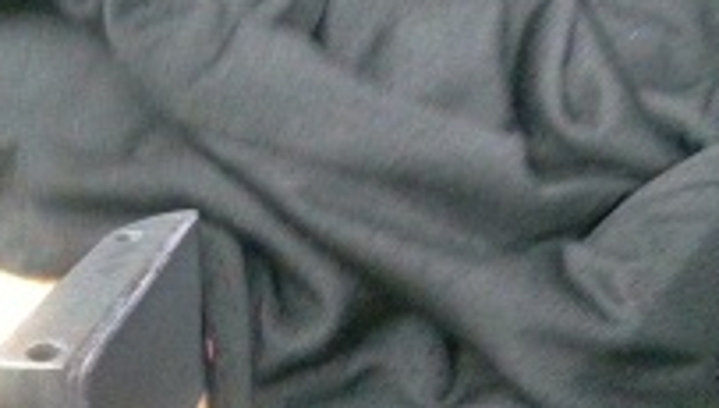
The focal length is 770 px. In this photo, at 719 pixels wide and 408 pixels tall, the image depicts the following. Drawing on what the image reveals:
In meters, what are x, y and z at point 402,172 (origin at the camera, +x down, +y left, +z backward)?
(-0.004, -0.005, -0.098)

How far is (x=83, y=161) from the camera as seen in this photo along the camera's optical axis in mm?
109

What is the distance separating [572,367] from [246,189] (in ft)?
0.156

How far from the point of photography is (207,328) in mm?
99

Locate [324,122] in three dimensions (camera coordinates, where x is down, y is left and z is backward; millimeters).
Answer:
(-11, 4, -100)

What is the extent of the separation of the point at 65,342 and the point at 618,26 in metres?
0.087

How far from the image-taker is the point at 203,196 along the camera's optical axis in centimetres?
10.4

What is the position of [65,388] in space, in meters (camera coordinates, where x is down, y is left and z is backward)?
(0.015, 0.024, -0.065)

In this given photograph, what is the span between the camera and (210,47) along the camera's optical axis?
0.106 metres

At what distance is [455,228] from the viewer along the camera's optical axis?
0.098 m

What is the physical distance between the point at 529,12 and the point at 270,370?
0.063 meters

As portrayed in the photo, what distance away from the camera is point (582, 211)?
9.8 cm

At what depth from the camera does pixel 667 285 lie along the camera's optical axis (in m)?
0.091

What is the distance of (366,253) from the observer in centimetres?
9.7

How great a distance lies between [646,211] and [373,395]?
0.136 ft

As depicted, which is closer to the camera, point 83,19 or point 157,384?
point 157,384

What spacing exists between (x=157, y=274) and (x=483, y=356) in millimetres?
40

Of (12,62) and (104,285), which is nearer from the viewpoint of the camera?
(104,285)

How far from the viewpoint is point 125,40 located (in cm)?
10.9
